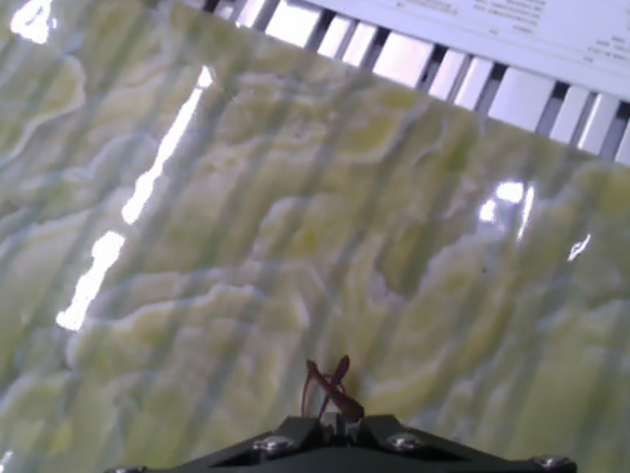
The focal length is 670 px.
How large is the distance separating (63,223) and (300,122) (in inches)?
6.39

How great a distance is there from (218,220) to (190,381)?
0.098m

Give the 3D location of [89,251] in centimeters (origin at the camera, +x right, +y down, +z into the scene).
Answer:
(-13.9, 0.9, 42.6)

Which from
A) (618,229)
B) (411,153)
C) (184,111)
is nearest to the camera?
(618,229)

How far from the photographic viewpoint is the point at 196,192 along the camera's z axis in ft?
1.394

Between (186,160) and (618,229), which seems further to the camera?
(186,160)

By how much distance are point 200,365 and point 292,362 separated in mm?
54

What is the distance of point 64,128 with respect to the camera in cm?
45.2

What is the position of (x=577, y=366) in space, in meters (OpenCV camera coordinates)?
(0.144, 0.072, 0.361)

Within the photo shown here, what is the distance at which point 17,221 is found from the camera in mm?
439

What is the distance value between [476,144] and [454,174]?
2.3cm

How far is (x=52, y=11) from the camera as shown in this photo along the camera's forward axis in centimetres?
47.8

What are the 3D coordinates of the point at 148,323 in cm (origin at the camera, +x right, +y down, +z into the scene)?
(-9.9, 5.2, 40.7)

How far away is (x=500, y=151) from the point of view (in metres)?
0.400

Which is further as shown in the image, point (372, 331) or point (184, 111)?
point (184, 111)

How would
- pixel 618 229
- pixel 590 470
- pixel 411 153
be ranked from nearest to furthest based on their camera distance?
pixel 590 470 → pixel 618 229 → pixel 411 153

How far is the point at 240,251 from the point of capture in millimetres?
410

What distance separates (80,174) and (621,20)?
0.355 meters

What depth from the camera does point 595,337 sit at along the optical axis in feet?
1.192

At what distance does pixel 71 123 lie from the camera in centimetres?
45.2

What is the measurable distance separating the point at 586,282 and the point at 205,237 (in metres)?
0.226

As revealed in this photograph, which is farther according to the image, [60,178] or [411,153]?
[60,178]

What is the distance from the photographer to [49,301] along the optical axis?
421 millimetres
